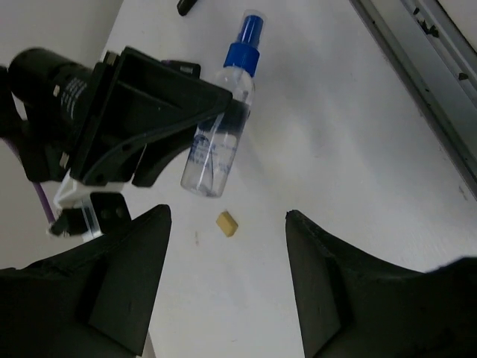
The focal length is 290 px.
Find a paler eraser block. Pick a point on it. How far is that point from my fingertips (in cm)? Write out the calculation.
Where the fingertips would meet: at (226, 214), depth ≈ 14.9 cm
Paler eraser block: at (226, 221), depth ≈ 43.9 cm
Ahead = object depth - fingertip depth = 43.9 - 14.9 = 29.0 cm
Right of the fingertips ≈ -1.2 cm
Down from the fingertips ≈ 4.3 cm
Total distance = √(ahead² + right² + down²) = √(29.0² + (-1.2)² + 4.3²) = 29.3 cm
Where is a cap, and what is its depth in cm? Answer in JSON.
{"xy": [244, 54], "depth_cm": 19.0}
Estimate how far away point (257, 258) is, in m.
0.412
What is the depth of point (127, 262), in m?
0.096
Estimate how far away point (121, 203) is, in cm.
26.7
